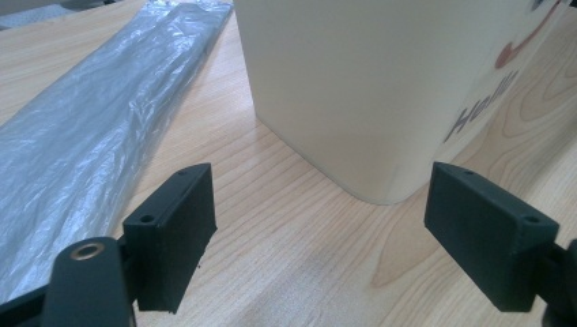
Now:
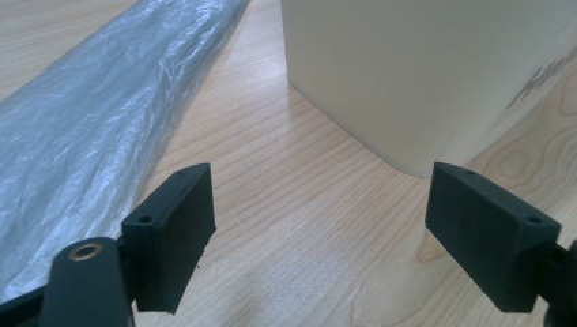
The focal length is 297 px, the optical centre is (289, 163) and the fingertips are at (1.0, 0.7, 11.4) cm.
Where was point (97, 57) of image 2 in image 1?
[69, 99]
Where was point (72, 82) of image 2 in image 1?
[44, 126]
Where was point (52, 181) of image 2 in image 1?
[22, 230]
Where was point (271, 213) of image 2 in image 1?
[237, 247]
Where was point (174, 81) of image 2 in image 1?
[144, 120]
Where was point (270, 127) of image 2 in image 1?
[237, 161]
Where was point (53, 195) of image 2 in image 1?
[23, 244]
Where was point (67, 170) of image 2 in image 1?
[37, 218]
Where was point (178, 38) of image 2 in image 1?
[149, 77]
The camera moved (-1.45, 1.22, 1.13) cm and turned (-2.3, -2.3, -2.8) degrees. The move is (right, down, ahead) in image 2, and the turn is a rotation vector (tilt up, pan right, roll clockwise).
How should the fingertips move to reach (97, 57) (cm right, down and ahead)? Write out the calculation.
Match in image 1: (69, 99)
Lens distortion: small
With the camera's turn undone = (69, 99) rotated by (2.3, 2.3, 2.8) degrees = (88, 78)
Parallax in y = 78 - 57 = 21 px
Pixels from centre = 78 - 163 = -85 px
Depth = (focal length · move down - pixels from centre · move ahead) / parallax = (297 · 1.22 - (-85) · 1.13) / 21 = (362.34 - (-96.05)) / 21 = 458.39 / 21 = 21.8 cm
Right of the camera ≈ -14.3 cm
Down from the camera ≈ -7.9 cm
From the fingertips = (right, down, depth) - fingertips = (-14.3, -7.9, 21.8) - (1.0, 0.7, 11.4) = (-15.3, -8.6, 10.4) cm
Would closing now pinch that exact spot? no
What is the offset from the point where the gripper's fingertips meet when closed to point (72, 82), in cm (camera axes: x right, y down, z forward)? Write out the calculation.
Match in image 1: (44, 126)
Lens distortion: small
With the camera's turn undone = (44, 126) rotated by (2.3, 2.3, 2.8) degrees = (64, 104)
Parallax in y = 104 - 82 = 22 px
Pixels from centre = 104 - 163 = -59 px
Depth = (focal length · move down - pixels from centre · move ahead) / parallax = (297 · 1.22 - (-59) · 1.13) / 22 = (362.34 - (-66.67)) / 22 = 429.01 / 22 = 19.5 cm
Right of the camera ≈ -14.4 cm
Down from the camera ≈ -5.4 cm
From the fingertips = (right, down, depth) - fingertips = (-14.4, -5.4, 19.5) - (1.0, 0.7, 11.4) = (-15.4, -6.1, 8.1) cm
Would closing now pinch that exact spot? no
